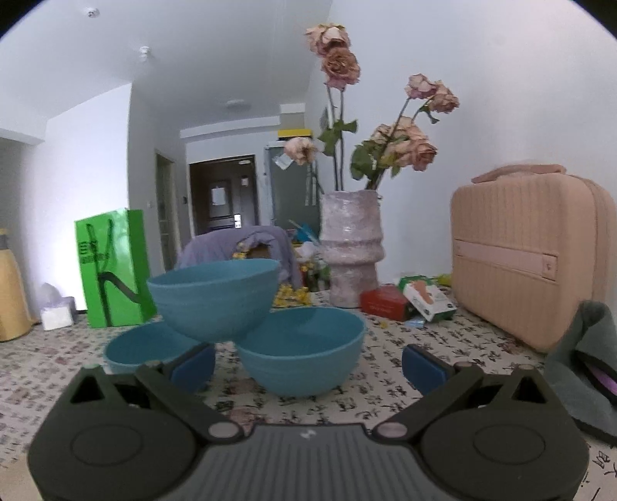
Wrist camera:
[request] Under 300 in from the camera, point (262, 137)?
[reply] yes
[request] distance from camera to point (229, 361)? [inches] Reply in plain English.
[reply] From the viewpoint of this photo, point (229, 361) is 16.7 in away.
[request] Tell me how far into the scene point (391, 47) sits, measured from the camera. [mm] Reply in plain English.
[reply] The estimated depth of point (391, 47) from the camera is 900 mm.
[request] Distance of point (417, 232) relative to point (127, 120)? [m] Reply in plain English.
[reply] Between point (127, 120) and point (417, 232), the distance is 3.206 m.
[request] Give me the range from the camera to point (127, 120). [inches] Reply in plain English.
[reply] The range from the camera to point (127, 120) is 93.3 in.
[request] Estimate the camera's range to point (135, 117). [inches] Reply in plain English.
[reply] The distance from the camera to point (135, 117) is 99.8 in.
